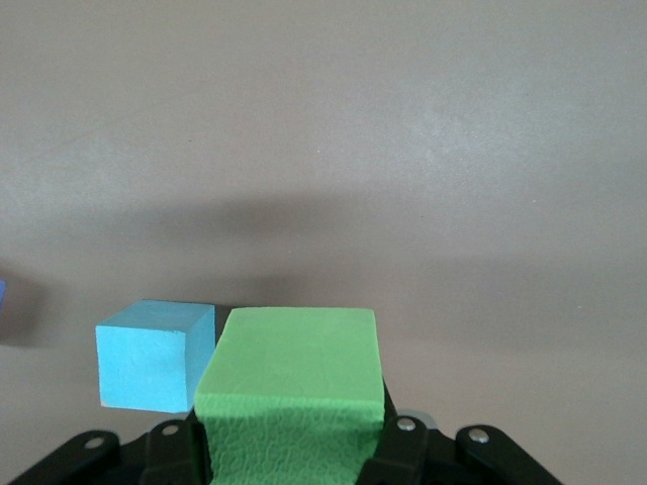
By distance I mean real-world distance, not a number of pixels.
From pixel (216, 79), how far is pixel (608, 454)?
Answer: The distance is about 41.5 centimetres.
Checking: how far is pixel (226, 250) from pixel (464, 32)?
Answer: It's about 22.9 centimetres.
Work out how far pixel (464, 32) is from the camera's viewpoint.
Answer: Depth: 26.4 centimetres.
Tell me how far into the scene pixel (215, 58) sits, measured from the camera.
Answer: It's roughly 27.8 centimetres from the lens.
